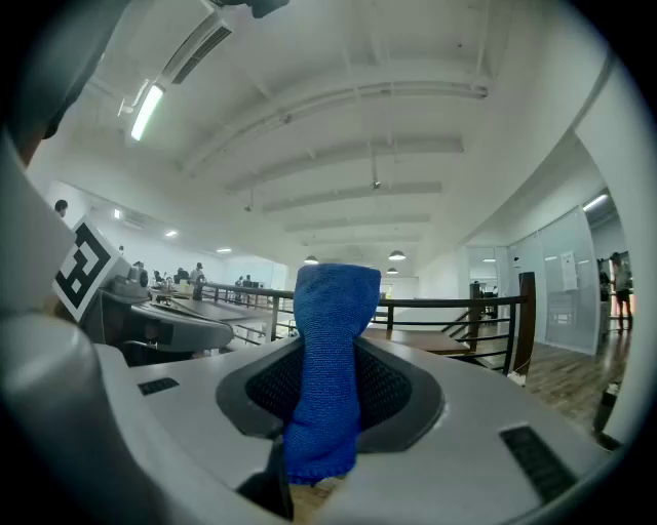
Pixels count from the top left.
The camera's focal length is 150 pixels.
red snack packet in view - No
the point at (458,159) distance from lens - 2.1 m
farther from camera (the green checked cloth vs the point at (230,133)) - Can't see any green checked cloth
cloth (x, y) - (326,374)
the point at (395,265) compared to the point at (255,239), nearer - The point at (255,239)
